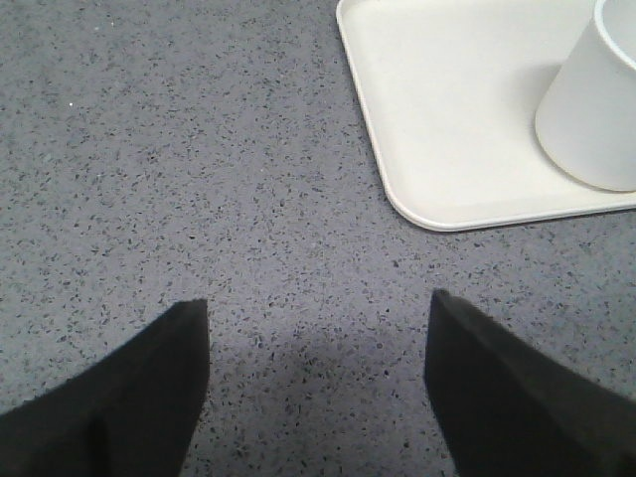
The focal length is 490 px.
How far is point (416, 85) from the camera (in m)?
0.342
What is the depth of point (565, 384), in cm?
7.4
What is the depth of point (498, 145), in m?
0.319
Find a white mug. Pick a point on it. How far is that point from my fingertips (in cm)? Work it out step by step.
Where the fingertips would meet: pixel (317, 357), depth ≈ 11.6 cm
White mug: pixel (586, 113), depth ≈ 26.9 cm
Forward = object depth - fingertip depth = 26.9 - 11.6 = 15.3 cm
Right of the fingertips ≈ 14.6 cm
Down from the fingertips ≈ -9.0 cm
Distance = √(forward² + right² + down²) = √(15.3² + 14.6² + (-9.0)²) = 23.0 cm
